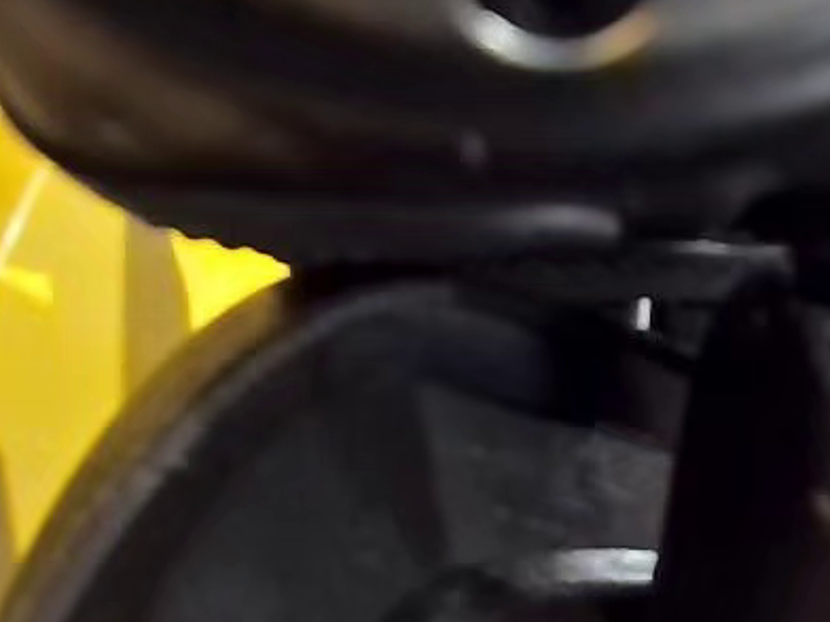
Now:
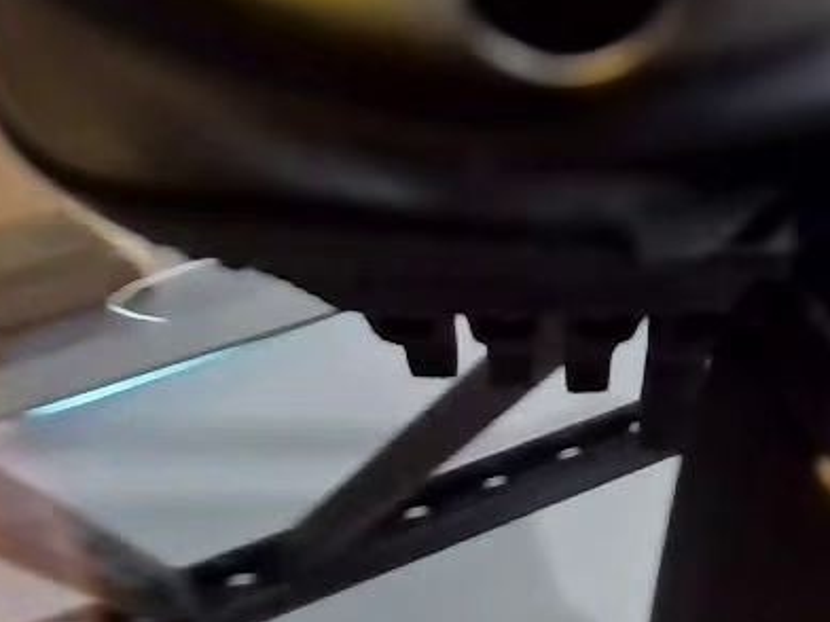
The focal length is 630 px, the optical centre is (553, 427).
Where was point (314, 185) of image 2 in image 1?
on the gripper
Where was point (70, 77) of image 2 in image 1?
on the gripper
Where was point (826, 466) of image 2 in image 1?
on the gripper
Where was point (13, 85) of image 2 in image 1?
on the gripper
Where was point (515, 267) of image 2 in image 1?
on the gripper
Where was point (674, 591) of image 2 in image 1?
on the gripper
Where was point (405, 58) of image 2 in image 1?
on the gripper
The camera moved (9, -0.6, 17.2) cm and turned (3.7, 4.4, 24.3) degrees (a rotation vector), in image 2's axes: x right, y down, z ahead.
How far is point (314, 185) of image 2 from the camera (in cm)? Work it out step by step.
Match in image 1: it moves with the camera, so can't triangulate
Depth: about 5.1 cm
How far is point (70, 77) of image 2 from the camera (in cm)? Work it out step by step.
Match in image 1: it moves with the camera, so can't triangulate
Depth: about 4.6 cm
